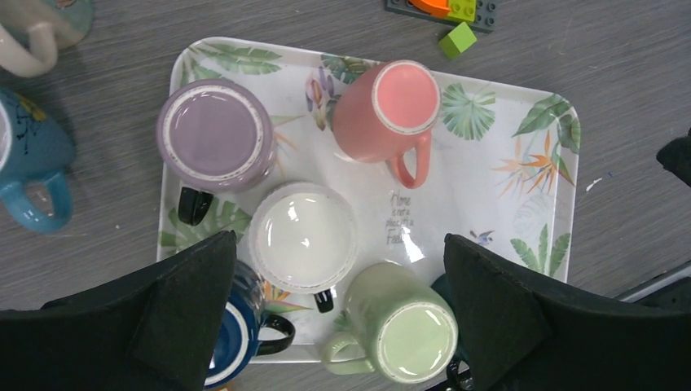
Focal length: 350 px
### Estimate the distance from the fingertips to the tray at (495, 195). Reply in plain English.
Around 31.0 cm to the tray.

### I need the distance from the fingertips to the handle at (22, 209). Reply in plain English.
23.1 cm away.

### With respect to the gripper, is the blue mug at (37, 147) located on the left or on the right? Reply in plain English.
From what I can see, left.

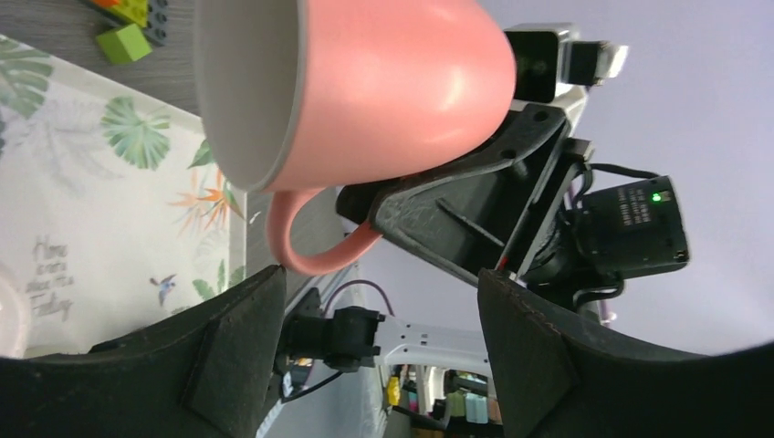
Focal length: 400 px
### Estimate the distance from the fingertips to the handle. Reply in plain English.
Around 2.0 cm to the handle.

### I need the distance from the fingertips to the mug at (356, 88). Reply in plain English.
7.2 cm away.

### With respect to the gripper, is the tray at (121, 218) located on the left or on the right? Reply in plain English.
From what I can see, left.

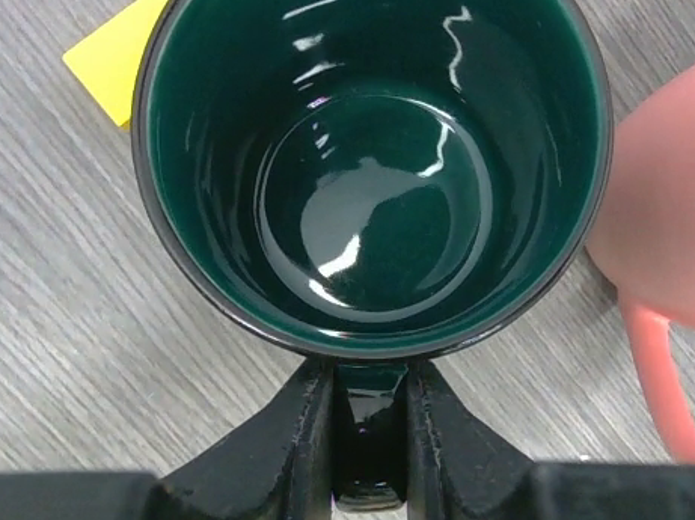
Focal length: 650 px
### Estimate the distance from the fingertips to the small yellow block. Reply in plain English.
Around 11.8 cm to the small yellow block.

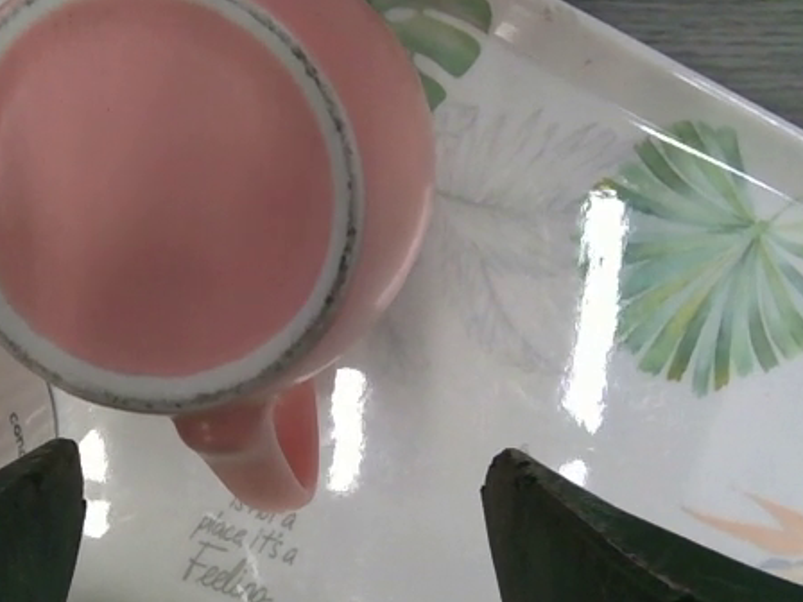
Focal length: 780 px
### Estimate the distance from the fingertips to the tray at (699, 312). Reply in plain English.
Around 12.0 cm to the tray.

